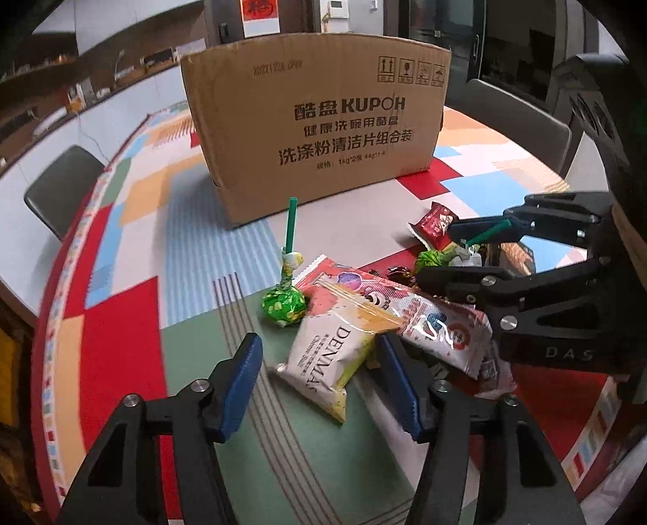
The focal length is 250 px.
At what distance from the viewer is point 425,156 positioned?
0.25m

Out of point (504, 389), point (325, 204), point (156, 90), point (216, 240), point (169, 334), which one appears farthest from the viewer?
point (156, 90)

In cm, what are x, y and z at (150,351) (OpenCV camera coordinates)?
(-12.2, 6.1, 13.8)

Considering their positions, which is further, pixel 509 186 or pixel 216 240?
pixel 509 186

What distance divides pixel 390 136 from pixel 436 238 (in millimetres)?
106

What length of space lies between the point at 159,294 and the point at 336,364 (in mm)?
153

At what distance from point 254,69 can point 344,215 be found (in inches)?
5.59

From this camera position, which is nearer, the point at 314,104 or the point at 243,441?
the point at 243,441

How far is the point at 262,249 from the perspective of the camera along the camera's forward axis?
0.19 meters

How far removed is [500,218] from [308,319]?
131 millimetres

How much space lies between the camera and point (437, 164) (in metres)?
0.29

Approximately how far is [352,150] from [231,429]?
21.3 cm

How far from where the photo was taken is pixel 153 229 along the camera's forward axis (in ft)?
0.73

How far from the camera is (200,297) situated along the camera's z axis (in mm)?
167

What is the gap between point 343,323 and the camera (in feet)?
0.39

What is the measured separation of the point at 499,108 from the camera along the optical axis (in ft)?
1.54

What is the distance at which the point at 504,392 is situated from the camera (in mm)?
103

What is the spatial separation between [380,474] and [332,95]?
24.2 centimetres

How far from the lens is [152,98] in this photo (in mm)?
1211

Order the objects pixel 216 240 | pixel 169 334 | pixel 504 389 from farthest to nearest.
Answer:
pixel 216 240
pixel 169 334
pixel 504 389

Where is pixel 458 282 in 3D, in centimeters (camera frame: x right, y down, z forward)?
(6.8, 1.0, 11.3)

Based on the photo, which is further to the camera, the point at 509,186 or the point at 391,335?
the point at 509,186

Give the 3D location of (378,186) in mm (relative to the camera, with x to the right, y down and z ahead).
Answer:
(57, -79, 246)
